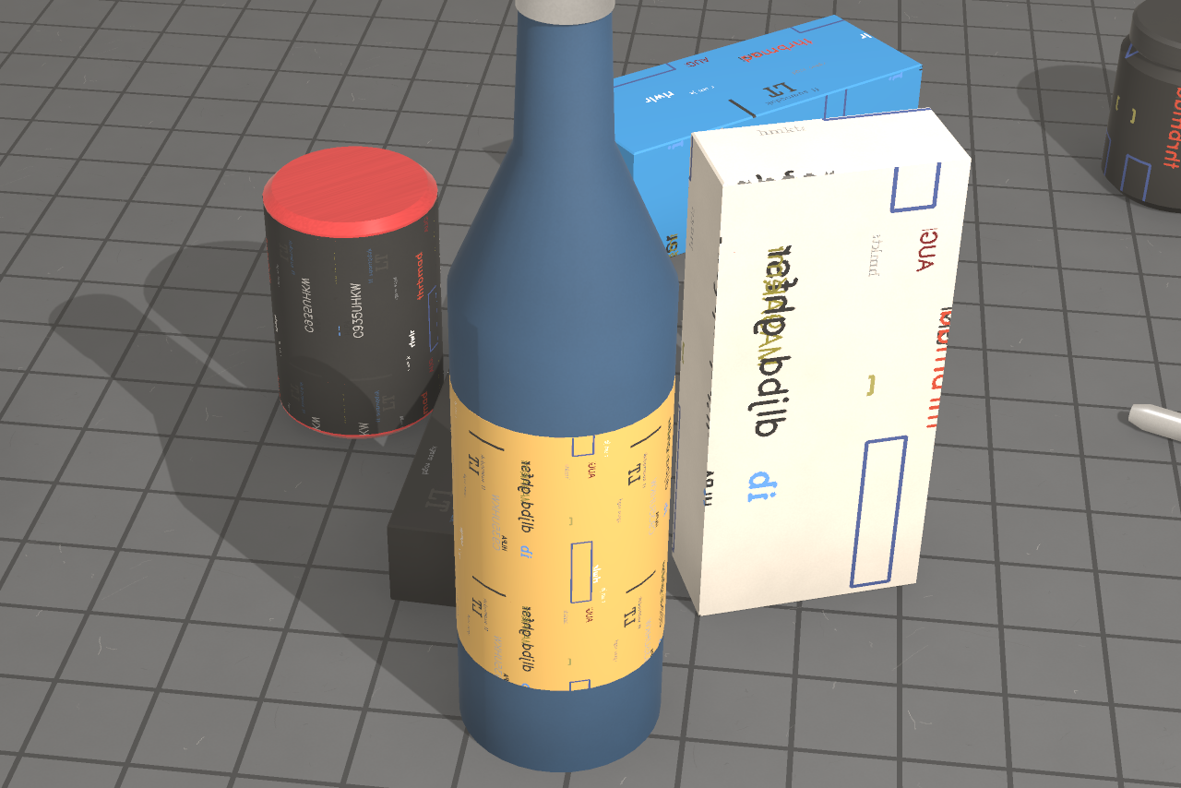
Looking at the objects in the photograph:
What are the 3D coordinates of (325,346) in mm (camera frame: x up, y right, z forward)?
(20, -113, 909)

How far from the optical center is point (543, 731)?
0.762m

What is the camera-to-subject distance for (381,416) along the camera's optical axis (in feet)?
3.053

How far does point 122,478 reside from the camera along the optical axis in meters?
0.914

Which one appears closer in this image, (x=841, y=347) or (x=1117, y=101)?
(x=841, y=347)

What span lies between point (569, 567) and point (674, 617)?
0.136 m

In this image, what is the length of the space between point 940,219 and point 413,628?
10.21 inches

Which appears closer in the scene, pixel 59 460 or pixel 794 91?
pixel 59 460

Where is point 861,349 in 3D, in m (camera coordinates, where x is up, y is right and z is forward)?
(0.017, 0.100, 0.788)

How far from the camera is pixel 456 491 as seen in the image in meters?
0.733

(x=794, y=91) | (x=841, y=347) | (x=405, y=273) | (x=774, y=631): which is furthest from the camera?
(x=794, y=91)

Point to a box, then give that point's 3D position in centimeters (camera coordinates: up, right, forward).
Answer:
[813,353], at (1.5, 8.2, 78.4)

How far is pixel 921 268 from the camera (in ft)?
2.538

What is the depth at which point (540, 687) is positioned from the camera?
29.55 inches

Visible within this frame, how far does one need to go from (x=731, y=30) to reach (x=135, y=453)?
0.519 m

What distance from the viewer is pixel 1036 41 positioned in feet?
4.202

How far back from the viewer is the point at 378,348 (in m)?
0.910

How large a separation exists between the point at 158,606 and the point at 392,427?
14.2 cm
